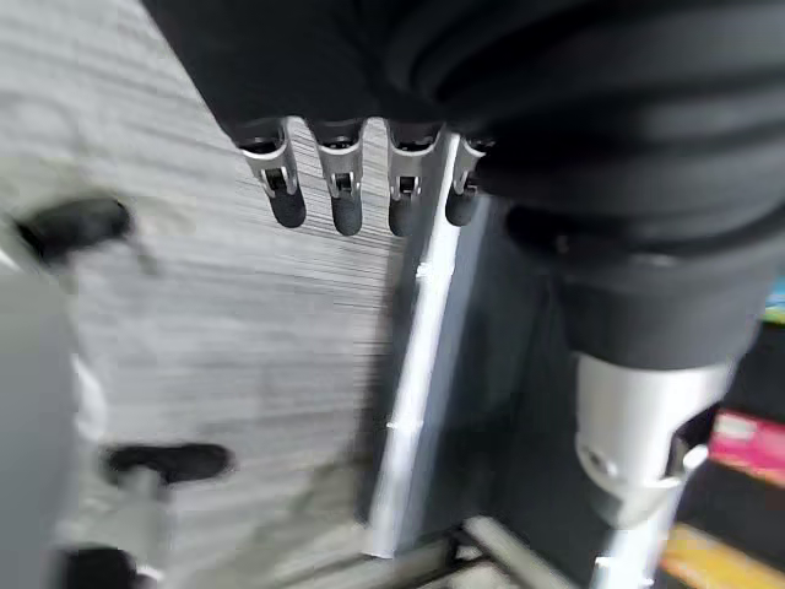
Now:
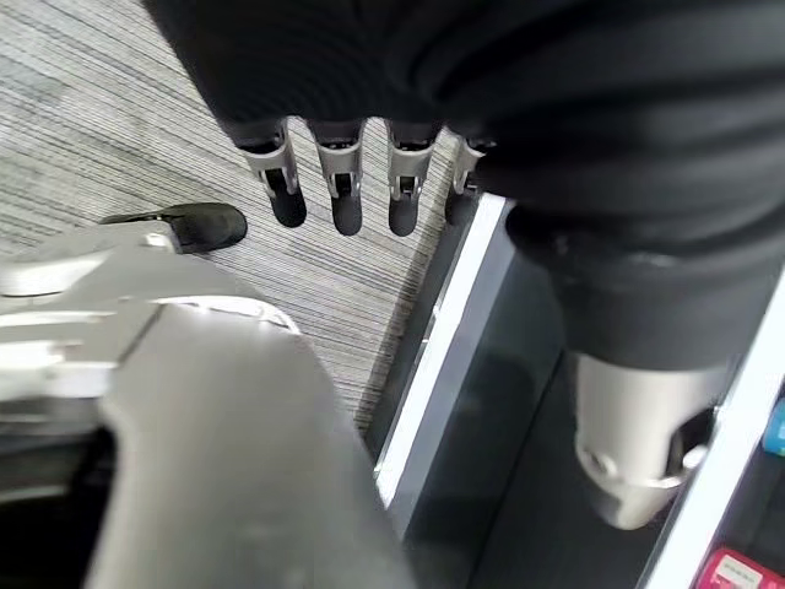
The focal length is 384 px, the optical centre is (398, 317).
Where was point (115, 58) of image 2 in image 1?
[50, 61]
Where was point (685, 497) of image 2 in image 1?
hidden
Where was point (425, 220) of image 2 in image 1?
hidden
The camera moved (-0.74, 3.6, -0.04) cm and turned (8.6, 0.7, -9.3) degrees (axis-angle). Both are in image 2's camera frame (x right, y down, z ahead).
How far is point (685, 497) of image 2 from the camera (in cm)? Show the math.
Same point in image 1: hidden, so can't triangulate
Estimated depth ~ 36.2 cm
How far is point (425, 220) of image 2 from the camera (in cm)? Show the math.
Same point in image 1: hidden, so can't triangulate
Estimated depth ~ 75.1 cm
